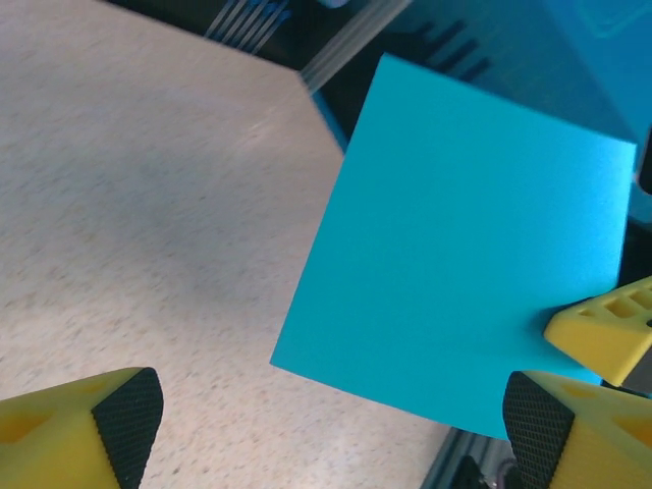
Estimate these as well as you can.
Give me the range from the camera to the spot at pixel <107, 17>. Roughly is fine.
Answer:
48 centimetres
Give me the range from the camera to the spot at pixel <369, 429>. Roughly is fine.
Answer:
47 centimetres
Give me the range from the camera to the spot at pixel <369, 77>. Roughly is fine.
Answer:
82 centimetres
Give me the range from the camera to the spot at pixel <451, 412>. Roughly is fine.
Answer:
20 centimetres
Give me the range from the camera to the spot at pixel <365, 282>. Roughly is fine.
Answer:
19 centimetres
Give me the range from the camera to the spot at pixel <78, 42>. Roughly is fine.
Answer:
42 centimetres
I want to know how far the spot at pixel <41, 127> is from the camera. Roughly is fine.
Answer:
34 centimetres
